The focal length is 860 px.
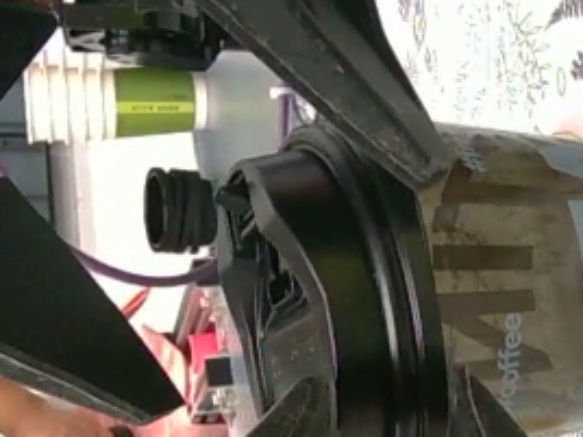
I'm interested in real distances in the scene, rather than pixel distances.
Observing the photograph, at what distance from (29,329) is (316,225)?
0.192 ft

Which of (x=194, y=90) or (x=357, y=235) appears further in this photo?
(x=194, y=90)

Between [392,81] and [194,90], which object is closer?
[392,81]

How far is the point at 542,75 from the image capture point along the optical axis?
0.281 meters

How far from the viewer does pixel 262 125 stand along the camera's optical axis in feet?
2.259

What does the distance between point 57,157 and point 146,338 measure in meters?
1.518

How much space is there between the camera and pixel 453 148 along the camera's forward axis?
18.1 centimetres

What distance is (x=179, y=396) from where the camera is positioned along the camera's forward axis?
0.185m

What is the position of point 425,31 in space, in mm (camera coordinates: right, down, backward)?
(59, -81, -374)

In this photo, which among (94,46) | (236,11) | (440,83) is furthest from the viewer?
(94,46)

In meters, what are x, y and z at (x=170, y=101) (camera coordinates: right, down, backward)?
(-0.123, -0.121, -0.924)

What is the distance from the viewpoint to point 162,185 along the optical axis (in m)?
0.904

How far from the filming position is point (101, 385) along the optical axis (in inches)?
6.73

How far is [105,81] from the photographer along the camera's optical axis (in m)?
0.903

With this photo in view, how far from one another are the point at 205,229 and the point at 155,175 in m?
0.077

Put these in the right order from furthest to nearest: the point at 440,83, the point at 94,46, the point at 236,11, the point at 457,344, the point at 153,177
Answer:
1. the point at 153,177
2. the point at 94,46
3. the point at 440,83
4. the point at 457,344
5. the point at 236,11

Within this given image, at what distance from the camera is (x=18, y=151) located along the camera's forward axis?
2.508 meters

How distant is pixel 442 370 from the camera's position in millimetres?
154

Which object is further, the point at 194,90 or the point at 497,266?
the point at 194,90

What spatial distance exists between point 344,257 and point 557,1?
15.7 centimetres

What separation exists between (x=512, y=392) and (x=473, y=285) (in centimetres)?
2.5

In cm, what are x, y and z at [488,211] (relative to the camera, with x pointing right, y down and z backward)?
(4.0, -0.1, -17.0)
